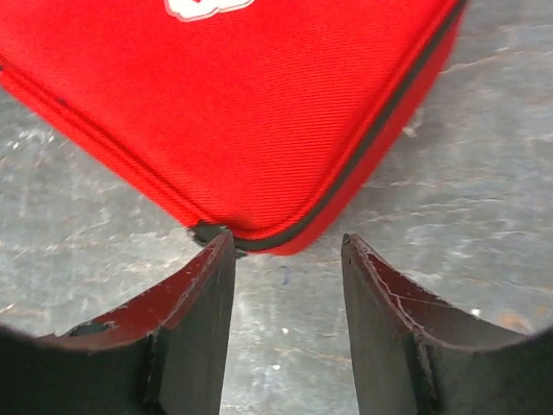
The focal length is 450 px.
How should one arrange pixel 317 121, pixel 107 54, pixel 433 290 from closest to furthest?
pixel 317 121 < pixel 107 54 < pixel 433 290

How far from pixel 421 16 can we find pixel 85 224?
27.0cm

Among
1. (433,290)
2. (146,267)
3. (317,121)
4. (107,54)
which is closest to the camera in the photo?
(317,121)

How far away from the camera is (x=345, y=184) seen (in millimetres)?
236

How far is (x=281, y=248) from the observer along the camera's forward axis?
0.238 metres

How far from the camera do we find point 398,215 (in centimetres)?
30.0

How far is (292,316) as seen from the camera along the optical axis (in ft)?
0.998

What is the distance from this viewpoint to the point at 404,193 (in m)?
0.301

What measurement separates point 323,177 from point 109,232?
0.191 meters

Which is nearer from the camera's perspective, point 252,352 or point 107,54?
point 107,54

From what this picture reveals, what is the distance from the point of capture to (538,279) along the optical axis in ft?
0.914

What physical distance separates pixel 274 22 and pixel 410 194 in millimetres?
144

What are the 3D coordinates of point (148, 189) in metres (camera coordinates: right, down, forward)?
(-0.067, -0.010, 0.239)

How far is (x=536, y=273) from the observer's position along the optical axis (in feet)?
0.916

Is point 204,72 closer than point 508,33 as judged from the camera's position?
Yes

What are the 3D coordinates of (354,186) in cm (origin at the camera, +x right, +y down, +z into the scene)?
(4.7, -1.3, 26.8)

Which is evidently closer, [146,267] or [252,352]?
[252,352]

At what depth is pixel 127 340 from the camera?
0.064 meters

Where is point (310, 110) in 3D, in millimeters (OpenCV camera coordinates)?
(17, -48, 221)

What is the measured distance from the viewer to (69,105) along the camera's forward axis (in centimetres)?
25.3

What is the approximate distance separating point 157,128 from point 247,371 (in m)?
0.171

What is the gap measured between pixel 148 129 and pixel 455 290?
0.693 ft

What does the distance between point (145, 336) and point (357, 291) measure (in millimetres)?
60
